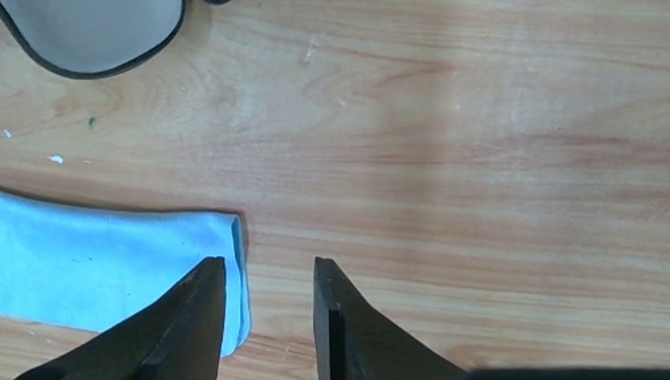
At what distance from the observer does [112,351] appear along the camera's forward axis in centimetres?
8.3

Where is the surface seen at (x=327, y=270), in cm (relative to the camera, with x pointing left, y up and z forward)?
(0.2, -1.9, 13.4)

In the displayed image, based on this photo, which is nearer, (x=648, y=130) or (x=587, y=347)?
(x=648, y=130)

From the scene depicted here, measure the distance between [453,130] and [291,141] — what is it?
61 millimetres

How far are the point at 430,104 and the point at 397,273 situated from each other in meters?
0.067

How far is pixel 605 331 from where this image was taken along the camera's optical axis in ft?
0.719

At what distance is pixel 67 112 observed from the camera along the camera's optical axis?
235 millimetres

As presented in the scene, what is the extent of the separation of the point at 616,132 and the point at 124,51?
0.179 m

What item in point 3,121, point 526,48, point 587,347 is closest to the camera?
point 526,48

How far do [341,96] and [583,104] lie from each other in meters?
0.083

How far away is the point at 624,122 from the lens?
0.199m

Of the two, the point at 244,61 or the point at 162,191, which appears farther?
the point at 162,191

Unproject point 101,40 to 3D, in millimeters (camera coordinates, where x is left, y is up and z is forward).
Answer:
(88, 56, 207)

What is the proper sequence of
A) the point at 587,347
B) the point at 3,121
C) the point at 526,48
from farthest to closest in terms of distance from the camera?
the point at 3,121 > the point at 587,347 > the point at 526,48

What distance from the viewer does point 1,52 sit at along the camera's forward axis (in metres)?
0.234

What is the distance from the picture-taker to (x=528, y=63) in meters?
0.199

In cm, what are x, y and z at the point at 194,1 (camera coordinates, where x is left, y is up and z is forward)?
(5.4, 7.1, 21.4)

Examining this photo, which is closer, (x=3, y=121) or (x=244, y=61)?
(x=244, y=61)

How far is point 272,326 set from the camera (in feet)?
0.802

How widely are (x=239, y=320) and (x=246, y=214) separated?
4.8 cm

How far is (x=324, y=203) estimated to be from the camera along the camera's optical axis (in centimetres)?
22.6

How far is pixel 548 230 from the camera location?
213mm

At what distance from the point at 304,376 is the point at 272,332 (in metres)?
0.024
